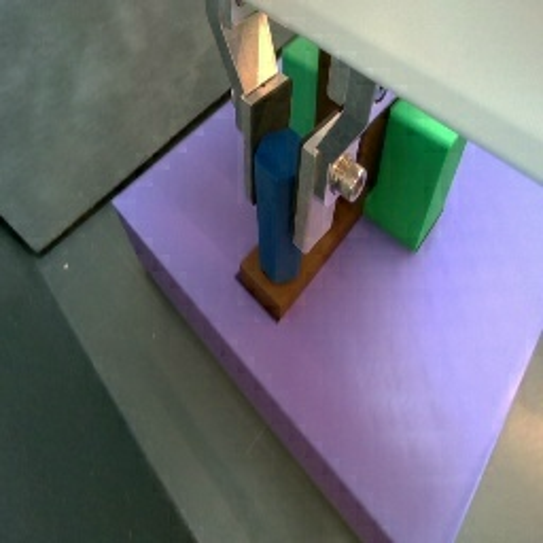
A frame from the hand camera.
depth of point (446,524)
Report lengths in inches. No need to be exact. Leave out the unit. 5
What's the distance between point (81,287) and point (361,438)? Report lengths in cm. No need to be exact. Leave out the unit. 23
